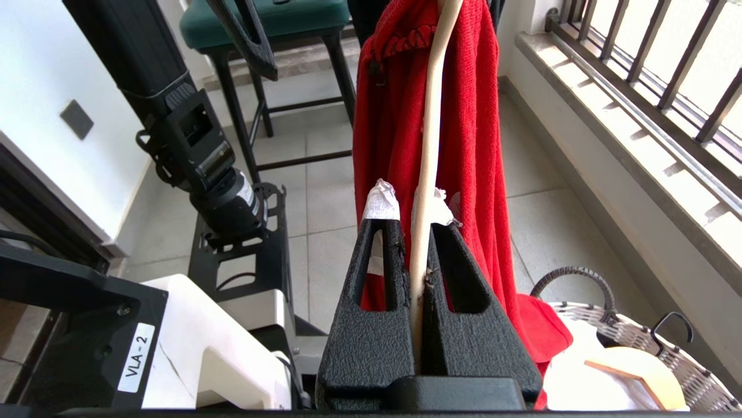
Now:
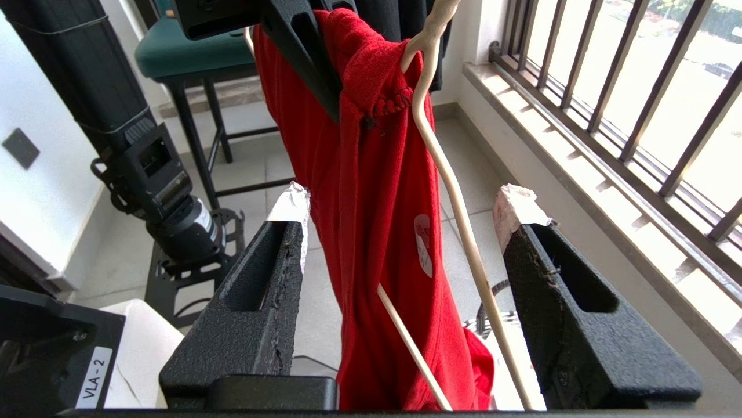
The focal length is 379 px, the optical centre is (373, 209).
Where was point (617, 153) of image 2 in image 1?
[692, 132]
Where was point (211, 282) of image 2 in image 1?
[252, 256]
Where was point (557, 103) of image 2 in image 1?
[624, 76]
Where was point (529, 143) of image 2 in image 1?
[587, 121]
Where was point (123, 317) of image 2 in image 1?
[165, 292]
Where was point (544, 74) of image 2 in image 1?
[609, 45]
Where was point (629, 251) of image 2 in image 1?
[701, 243]
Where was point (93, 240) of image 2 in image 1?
[142, 209]
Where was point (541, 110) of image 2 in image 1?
[602, 83]
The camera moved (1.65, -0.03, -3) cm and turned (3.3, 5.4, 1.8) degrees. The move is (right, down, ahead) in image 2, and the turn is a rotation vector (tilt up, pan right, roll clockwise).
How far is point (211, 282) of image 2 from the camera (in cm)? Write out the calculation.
In image 1: (252, 256)
Lens distortion: small
Corrected for the turn = (252, 256) rotated by (-3.3, -5.4, -1.8) degrees = (212, 285)
Disparity in y = 285 − 282 = 3 px, too small to triangulate
Depth by eye ≈ 58.6 cm
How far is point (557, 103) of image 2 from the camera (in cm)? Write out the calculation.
In image 1: (624, 76)
Lens distortion: small
Corrected for the turn = (624, 76) rotated by (-3.3, -5.4, -1.8) degrees = (568, 100)
Disparity in x = 568 − 557 = 11 px
Pixels from centre = 568 − 373 = 195 px
Depth = (focal length × move right − pixels from centre × move ahead) / disparity = (379 × 1.65 − 195 × (-3)) / 11 = (625.35 − (-585)) / 11 = 1210.35 / 11 = 110.0 cm
